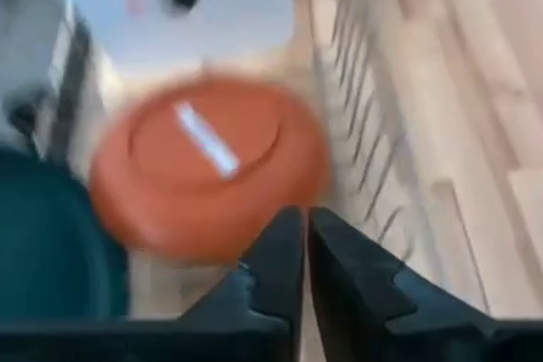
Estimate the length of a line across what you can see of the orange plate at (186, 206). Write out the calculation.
Actual size ≈ 17.8 cm
Edges: (114, 235), (299, 99)
Size in the image = √((299 − 114)² + (235 − 99)²) = 230 px
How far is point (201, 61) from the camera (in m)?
0.414
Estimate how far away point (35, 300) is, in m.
0.319
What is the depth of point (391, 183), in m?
0.386
